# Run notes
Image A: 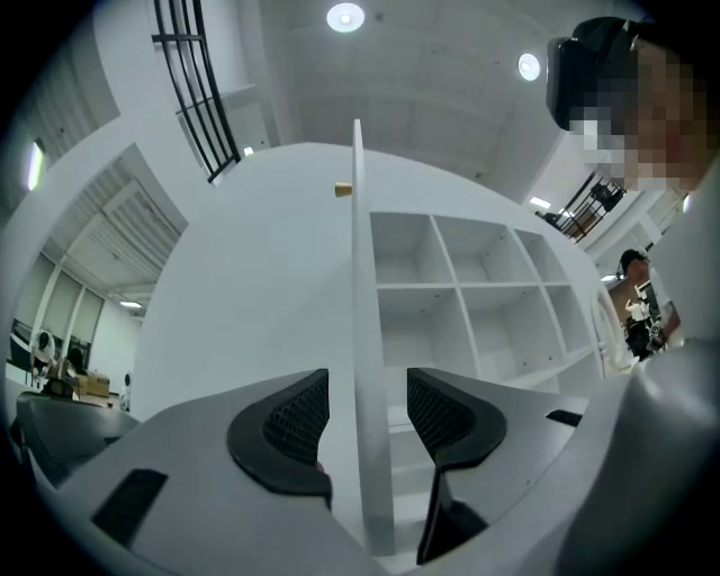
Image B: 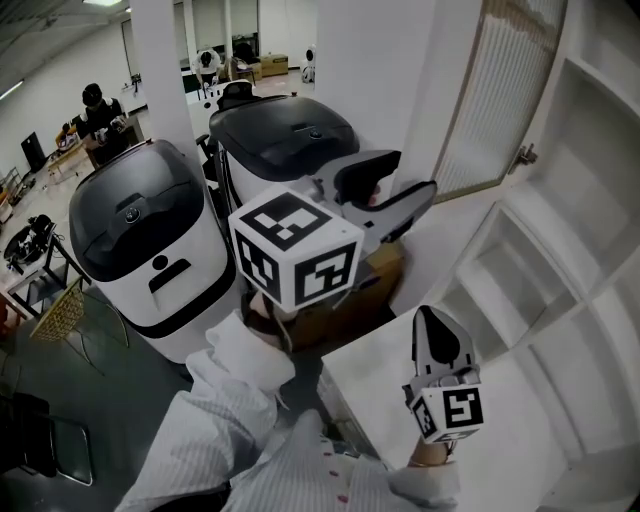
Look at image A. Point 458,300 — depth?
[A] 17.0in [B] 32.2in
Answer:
A
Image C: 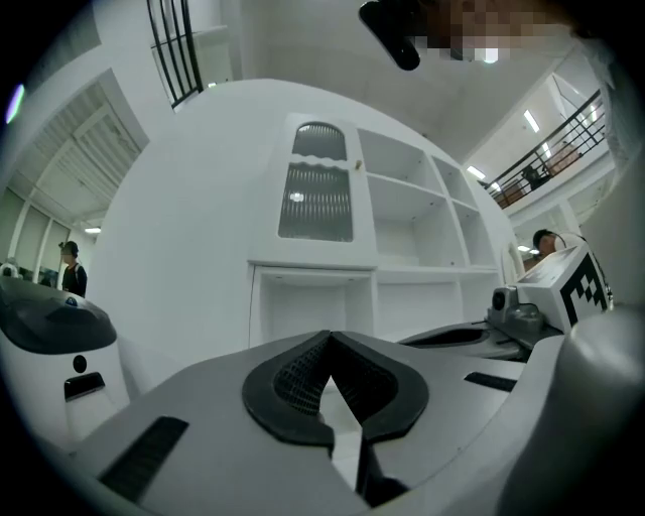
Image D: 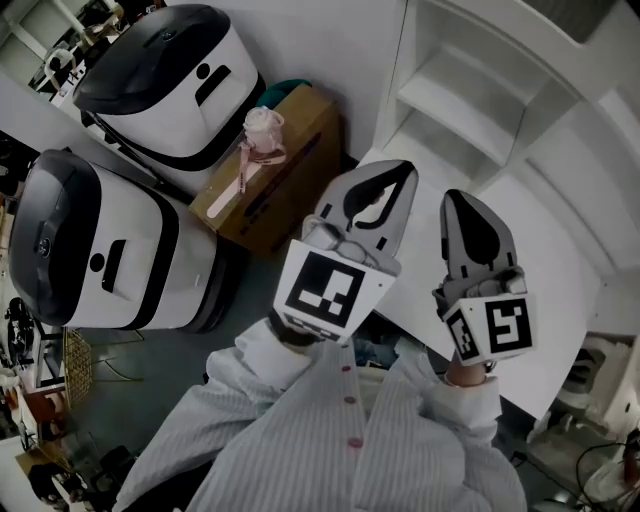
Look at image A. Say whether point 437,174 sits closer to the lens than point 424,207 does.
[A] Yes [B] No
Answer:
B
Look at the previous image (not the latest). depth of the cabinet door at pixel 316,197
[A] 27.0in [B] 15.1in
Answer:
B
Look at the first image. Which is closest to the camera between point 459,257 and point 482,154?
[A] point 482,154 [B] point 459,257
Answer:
B
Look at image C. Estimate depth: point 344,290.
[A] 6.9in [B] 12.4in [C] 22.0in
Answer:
C
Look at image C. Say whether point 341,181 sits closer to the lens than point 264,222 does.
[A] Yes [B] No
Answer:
B
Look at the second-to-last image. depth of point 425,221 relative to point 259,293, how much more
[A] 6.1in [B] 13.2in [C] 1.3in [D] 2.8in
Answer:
B
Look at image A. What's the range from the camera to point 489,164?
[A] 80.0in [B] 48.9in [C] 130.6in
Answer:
C
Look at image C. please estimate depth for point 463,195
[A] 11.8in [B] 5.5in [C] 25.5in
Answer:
C
